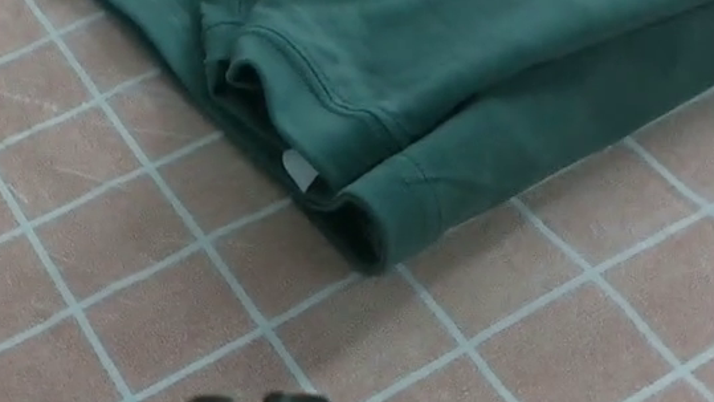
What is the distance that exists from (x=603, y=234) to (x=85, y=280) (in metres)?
0.167

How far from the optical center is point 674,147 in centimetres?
41.6

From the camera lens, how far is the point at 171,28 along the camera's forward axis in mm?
441

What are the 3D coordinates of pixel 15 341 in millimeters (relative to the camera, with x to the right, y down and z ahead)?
(-108, 44, 369)

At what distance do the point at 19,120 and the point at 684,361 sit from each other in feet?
0.784

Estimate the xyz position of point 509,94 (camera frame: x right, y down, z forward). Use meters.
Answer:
(0.047, -0.033, 0.379)

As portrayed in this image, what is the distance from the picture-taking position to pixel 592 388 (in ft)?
1.182

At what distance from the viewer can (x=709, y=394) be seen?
359 mm

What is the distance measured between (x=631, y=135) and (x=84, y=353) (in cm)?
19.7

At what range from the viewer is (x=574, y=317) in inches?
14.75

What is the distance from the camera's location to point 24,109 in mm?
430

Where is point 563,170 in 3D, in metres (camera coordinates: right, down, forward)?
(0.068, -0.010, 0.410)

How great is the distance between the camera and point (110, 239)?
15.50 inches

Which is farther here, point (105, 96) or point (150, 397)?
point (105, 96)

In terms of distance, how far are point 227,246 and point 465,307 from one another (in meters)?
0.079

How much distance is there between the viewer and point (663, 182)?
40.6 centimetres

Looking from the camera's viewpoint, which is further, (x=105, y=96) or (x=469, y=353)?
(x=105, y=96)

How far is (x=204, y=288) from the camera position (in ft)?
1.251

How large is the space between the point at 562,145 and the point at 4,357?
7.49 inches

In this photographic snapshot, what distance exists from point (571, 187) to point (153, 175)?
0.141 meters
